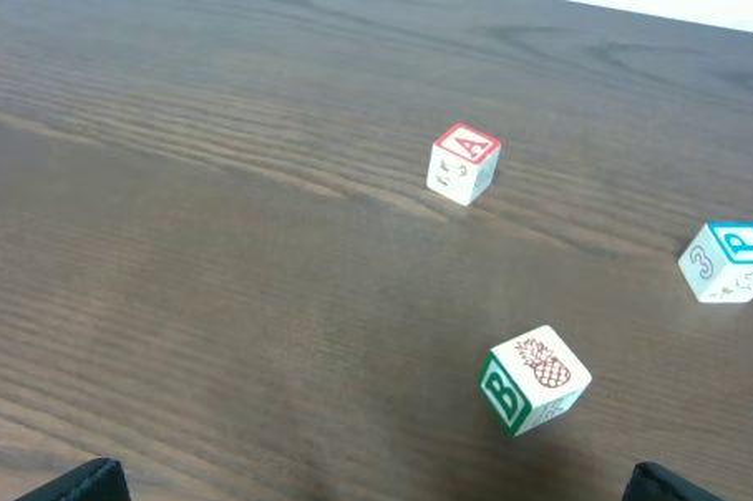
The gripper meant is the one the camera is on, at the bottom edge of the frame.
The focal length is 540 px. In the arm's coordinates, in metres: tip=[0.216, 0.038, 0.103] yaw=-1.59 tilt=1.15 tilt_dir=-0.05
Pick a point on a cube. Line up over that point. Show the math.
Cube: at (534, 375)
Going straight down, the gripper lands: below the picture
Offset right in the picture ~ 0.072 m
Offset up in the picture ~ 0.077 m
Picture right, in the arm's axes = (cos(yaw), sin(yaw)) = (cos(-1.59), sin(-1.59)) = (-0.019, -1.000)
Picture up, in the arm's axes = (-sin(yaw), cos(yaw)) = (1.000, -0.019)
Move = offset right * picture right + offset up * picture up = 0.072 * (-0.019, -1.000) + 0.077 * (1.000, -0.019) = (0.076, -0.073) m
New position = tip + move = (0.216, 0.038) + (0.076, -0.073) = (0.292, -0.035) m
Distance to move = sqrt(0.076**2 + (-0.073)**2) = 0.105 m
Already lined up (within 0.02 m)? 0.105 >= 0.02, so no
